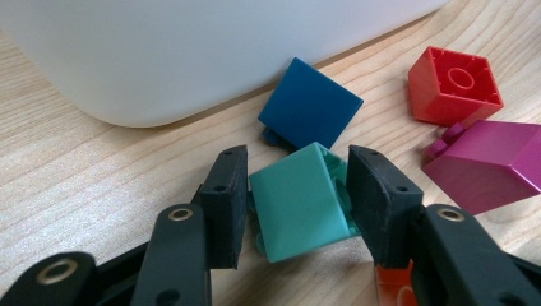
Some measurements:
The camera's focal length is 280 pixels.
is the dark blue block near (310, 109) less than 2 centimetres across
Reply YES or NO.
Answer:
NO.
To get the magenta block near (484, 168) to the red block near (456, 97), which way does it have to go in the frame: down or up?
Answer:
Up.
right or left: where does the teal block near (301, 199) have to go to get to the magenta block near (484, 168)?
Answer:
Right.
